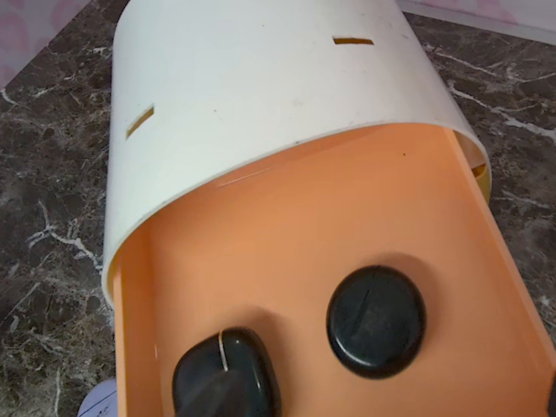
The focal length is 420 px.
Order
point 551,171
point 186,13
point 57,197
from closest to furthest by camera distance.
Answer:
point 186,13
point 551,171
point 57,197

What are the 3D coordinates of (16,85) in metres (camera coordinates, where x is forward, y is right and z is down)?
(0.701, -0.354, -0.169)

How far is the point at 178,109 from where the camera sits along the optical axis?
216 mm

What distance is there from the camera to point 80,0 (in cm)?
78.1

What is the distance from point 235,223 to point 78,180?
38.7cm

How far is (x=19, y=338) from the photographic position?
515mm

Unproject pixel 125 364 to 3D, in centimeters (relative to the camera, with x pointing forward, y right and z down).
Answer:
(21.9, -6.2, 6.2)

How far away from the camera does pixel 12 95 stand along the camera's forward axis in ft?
2.276

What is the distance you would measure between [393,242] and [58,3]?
29.39 inches

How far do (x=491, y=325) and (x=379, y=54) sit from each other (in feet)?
0.447

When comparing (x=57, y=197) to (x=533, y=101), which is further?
(x=57, y=197)

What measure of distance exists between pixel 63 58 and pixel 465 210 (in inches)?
26.15

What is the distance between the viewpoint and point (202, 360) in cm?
22.4

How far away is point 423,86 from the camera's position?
0.659ft

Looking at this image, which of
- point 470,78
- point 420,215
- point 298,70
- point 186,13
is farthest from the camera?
point 470,78

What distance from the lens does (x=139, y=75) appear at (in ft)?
0.822

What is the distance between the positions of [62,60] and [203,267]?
564 mm

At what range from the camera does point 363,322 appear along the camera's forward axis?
0.673 ft

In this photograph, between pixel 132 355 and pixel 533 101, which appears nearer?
pixel 132 355

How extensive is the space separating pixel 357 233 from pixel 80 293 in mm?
373

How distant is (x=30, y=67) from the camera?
0.712 meters

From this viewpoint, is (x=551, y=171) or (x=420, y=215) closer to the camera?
(x=420, y=215)

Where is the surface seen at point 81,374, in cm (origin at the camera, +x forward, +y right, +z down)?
(47.4, -17.1, 14.0)
